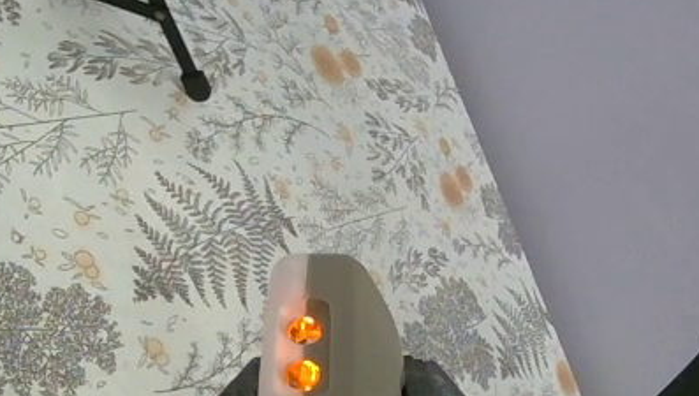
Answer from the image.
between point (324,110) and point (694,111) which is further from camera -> Point (694,111)
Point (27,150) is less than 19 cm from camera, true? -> Nope
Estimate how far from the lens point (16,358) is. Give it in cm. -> 34.8 cm
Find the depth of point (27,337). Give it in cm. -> 35.7 cm
